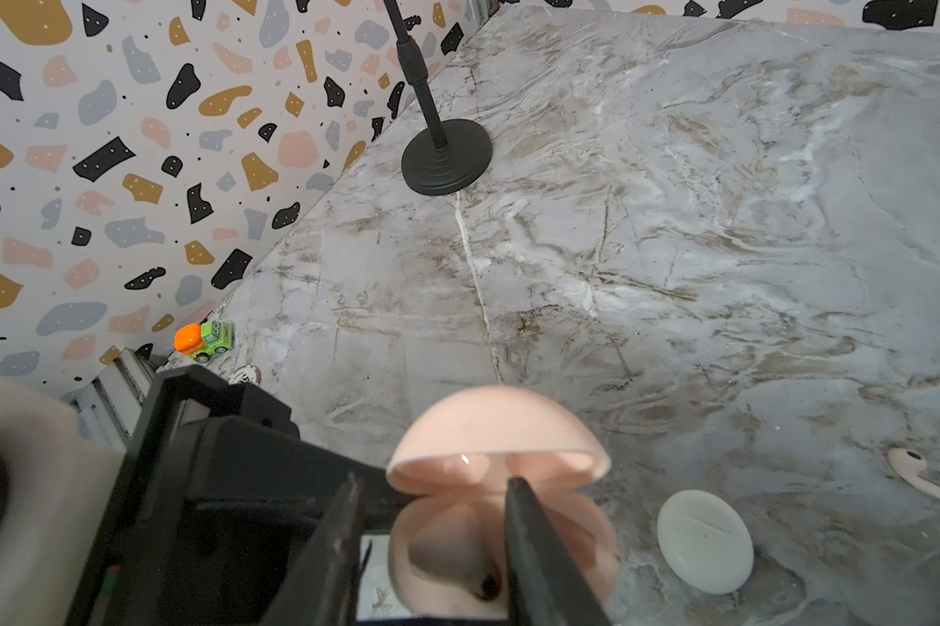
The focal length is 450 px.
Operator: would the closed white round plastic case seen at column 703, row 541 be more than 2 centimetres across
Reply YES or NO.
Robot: YES
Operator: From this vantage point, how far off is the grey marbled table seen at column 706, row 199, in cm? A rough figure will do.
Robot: 42 centimetres
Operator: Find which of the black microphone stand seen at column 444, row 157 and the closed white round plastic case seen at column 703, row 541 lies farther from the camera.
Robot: The black microphone stand
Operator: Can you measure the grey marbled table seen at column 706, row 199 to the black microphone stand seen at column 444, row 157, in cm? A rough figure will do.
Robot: 28 centimetres
